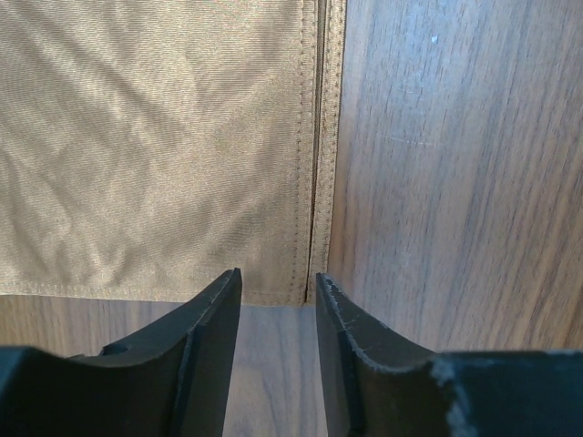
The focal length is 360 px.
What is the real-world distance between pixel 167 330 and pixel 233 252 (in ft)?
0.27

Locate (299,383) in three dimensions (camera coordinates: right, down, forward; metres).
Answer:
(0.001, 0.085, 0.185)

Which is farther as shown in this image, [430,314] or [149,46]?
[430,314]

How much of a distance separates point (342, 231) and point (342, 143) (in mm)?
38

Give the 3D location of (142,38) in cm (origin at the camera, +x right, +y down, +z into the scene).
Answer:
(-6.2, -7.3, 14.1)

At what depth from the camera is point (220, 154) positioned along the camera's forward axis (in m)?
0.15

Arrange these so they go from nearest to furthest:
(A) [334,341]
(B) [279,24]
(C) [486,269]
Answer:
(A) [334,341] < (B) [279,24] < (C) [486,269]

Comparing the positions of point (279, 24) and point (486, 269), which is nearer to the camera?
point (279, 24)

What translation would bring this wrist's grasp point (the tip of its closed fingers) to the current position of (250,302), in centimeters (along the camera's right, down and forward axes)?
(-1.5, 1.5, 2.4)

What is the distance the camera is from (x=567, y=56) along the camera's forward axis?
0.13 meters

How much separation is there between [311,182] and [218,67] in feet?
0.20

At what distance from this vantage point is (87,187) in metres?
0.16

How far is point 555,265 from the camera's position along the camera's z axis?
0.502ft

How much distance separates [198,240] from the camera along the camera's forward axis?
165 mm

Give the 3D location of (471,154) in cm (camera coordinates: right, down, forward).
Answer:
(7.0, -2.7, 14.3)

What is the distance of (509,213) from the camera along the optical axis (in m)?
0.15

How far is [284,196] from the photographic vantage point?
154mm

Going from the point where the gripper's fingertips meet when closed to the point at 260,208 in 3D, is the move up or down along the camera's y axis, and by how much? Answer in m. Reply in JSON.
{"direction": "up", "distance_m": 0.030}

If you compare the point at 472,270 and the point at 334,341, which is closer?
the point at 334,341

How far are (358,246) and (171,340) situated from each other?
0.325ft

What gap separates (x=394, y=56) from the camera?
0.442 feet

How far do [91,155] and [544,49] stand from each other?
188 mm

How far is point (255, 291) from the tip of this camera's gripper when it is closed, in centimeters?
2.6

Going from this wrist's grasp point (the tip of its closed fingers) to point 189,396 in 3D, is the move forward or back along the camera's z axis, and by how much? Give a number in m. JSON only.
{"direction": "back", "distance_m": 0.074}

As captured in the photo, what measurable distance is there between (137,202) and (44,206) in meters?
0.05

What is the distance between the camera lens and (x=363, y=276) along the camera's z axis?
0.534ft

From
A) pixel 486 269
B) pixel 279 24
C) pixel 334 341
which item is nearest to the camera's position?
pixel 334 341
